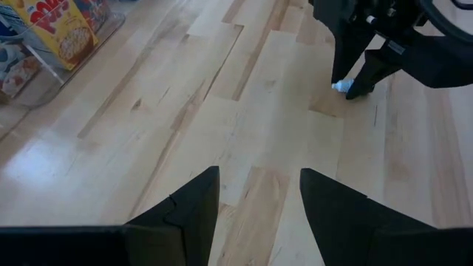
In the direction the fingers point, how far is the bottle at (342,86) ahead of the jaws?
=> Looks like 20.4 centimeters.
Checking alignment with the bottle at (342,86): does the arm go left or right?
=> right
